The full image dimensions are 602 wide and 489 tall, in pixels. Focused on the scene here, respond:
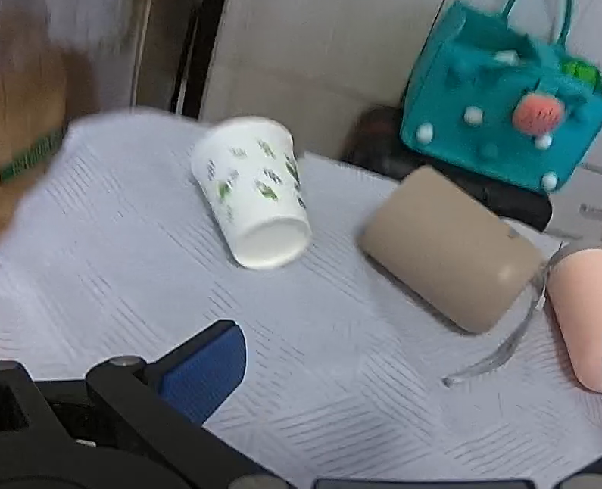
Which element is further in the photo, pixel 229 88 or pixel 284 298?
pixel 229 88

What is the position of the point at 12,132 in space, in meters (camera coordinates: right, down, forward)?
(-0.523, -0.181, 0.894)

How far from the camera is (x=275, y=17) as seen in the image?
90.8 centimetres

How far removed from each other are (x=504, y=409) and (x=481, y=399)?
18 millimetres

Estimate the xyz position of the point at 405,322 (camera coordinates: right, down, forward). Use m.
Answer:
(0.069, 0.052, 0.370)

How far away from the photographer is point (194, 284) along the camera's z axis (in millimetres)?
346

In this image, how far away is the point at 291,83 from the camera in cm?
99.2

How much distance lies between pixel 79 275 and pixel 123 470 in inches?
11.09

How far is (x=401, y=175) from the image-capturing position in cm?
84.9

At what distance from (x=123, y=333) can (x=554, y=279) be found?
312 mm

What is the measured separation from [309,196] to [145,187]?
12.7 cm

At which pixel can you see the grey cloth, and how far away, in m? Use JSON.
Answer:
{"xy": [126, 272], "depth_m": 0.337}

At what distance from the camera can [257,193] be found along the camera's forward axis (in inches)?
13.56

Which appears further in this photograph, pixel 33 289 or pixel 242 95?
pixel 242 95

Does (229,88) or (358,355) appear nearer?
(358,355)

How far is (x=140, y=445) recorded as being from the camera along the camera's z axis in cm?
7.5

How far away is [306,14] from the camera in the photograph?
2.951ft

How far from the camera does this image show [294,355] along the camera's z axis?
1.078 ft
